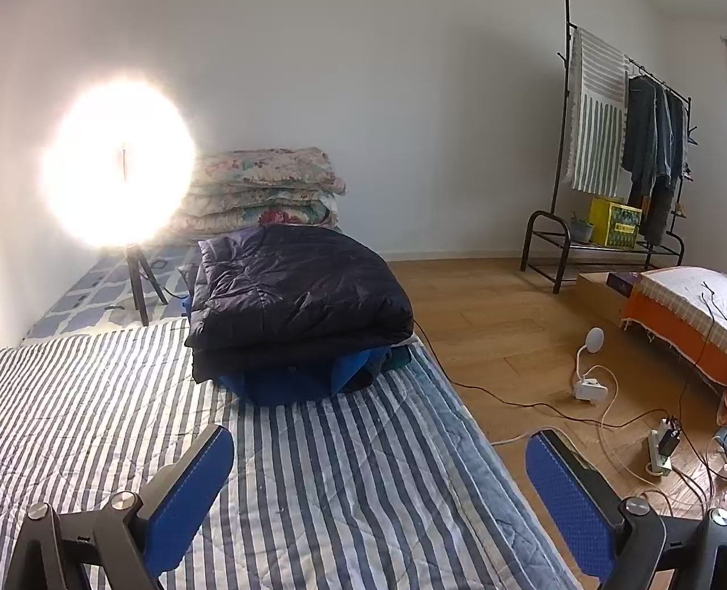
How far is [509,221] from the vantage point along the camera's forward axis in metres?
2.004

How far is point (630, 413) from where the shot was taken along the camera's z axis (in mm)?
821

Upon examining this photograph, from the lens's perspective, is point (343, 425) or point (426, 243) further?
point (426, 243)

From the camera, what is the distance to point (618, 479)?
612 mm

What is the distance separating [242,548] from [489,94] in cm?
209.8

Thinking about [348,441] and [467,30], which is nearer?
[348,441]

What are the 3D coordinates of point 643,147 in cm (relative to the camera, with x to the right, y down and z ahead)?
(158.3, -90.0, 140.3)

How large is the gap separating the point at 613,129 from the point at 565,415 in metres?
1.688

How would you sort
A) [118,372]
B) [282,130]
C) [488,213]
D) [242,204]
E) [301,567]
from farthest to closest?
[488,213], [282,130], [242,204], [118,372], [301,567]

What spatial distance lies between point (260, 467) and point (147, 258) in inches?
40.01

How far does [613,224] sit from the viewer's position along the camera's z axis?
1.674 meters

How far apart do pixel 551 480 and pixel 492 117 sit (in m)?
2.035

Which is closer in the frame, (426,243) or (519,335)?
(519,335)

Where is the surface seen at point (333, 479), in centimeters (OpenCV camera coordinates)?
(-3.5, 20.5, 35.1)

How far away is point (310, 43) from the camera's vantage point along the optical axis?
1332mm

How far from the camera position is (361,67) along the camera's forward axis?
1446 millimetres

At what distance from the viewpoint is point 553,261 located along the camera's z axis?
1966 millimetres

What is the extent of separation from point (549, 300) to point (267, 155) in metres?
1.434

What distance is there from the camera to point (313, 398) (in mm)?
440

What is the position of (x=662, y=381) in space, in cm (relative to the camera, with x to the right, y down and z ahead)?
(113.8, 30.0, 94.0)

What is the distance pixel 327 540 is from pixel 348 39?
183.2 cm

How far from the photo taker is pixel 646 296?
1.146 metres

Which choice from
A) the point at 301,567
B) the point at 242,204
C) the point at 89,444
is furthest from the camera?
the point at 242,204
